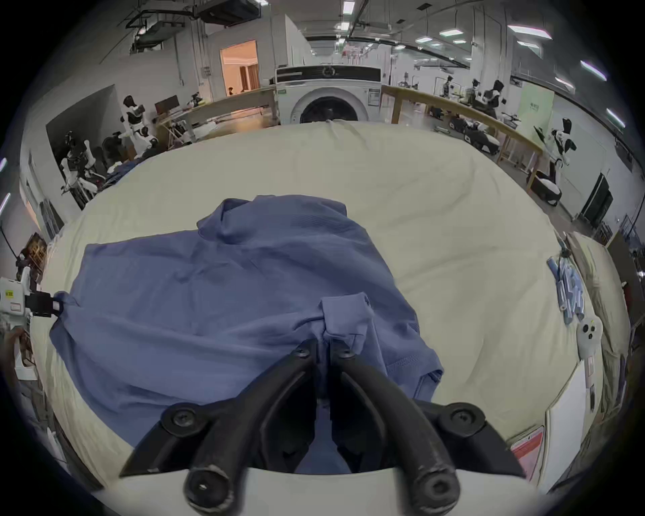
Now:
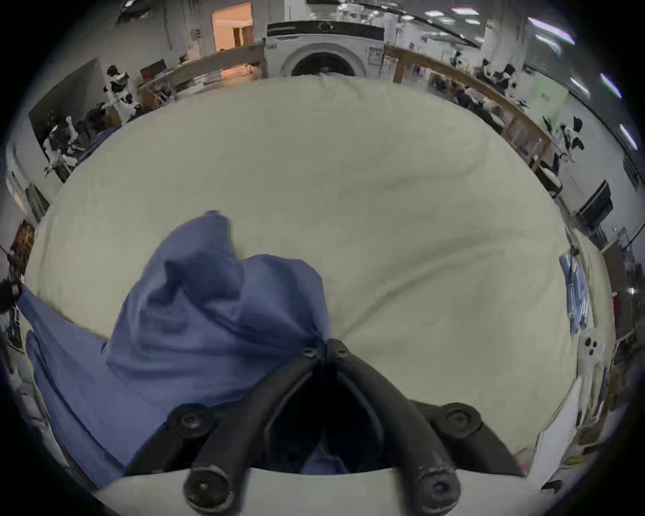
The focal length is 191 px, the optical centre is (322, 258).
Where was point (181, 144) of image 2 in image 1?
[220, 189]
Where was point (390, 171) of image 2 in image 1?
[391, 213]
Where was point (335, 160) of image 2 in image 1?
[351, 208]
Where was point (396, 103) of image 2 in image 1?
[395, 148]
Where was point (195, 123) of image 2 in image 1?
[227, 170]
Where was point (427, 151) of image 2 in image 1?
[420, 192]
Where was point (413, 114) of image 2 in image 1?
[409, 157]
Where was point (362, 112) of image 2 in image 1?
[367, 162]
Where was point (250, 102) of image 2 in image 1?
[273, 153]
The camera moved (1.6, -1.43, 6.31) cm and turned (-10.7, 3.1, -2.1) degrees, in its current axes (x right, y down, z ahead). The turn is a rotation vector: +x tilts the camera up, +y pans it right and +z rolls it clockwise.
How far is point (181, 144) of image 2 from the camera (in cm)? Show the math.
Same point in image 1: (220, 189)
Lens distortion: too large to triangulate
Depth by eye ≈ 20.8 cm
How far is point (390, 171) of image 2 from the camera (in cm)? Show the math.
Same point in image 1: (391, 213)
Lens distortion: too large to triangulate
Depth by eye ≈ 17.4 cm
